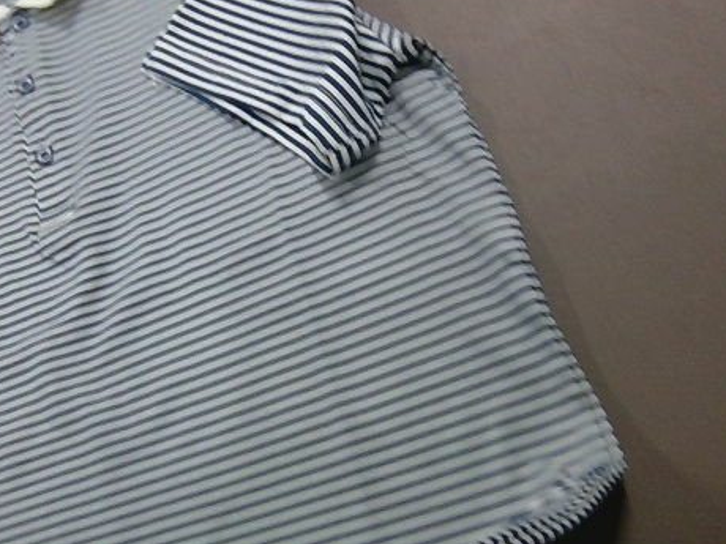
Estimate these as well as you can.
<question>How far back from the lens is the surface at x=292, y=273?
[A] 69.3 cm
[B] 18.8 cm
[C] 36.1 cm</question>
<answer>C</answer>
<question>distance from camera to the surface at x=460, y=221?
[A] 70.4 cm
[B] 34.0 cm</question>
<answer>B</answer>
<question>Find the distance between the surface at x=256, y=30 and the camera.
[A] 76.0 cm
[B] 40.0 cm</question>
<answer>B</answer>
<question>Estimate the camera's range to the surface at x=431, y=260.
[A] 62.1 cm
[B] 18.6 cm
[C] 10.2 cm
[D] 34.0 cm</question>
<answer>D</answer>
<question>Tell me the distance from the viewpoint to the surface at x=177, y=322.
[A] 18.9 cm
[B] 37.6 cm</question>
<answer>B</answer>
